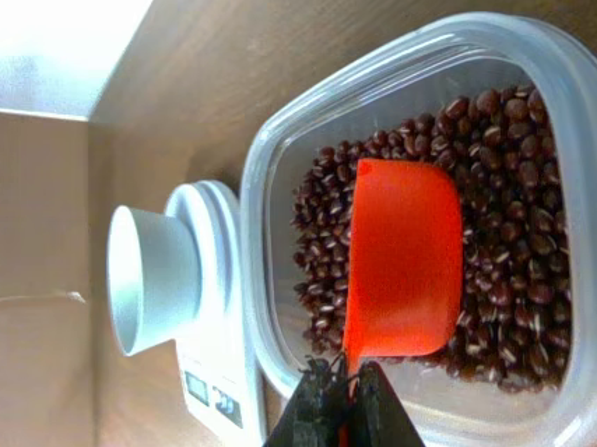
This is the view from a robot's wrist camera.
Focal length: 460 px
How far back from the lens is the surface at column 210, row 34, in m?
From where the picture was taken, the surface at column 210, row 34 is about 0.458 metres away.
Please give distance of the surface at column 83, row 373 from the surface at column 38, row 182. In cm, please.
A string stretched from the surface at column 83, row 373 to the surface at column 38, row 182 would measure 44.7 centimetres.
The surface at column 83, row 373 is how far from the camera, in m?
The surface at column 83, row 373 lies at roughly 1.098 metres from the camera.
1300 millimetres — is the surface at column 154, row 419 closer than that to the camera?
yes
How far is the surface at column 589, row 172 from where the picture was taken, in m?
The z-distance from the camera to the surface at column 589, row 172 is 0.081 metres.
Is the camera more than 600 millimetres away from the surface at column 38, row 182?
yes
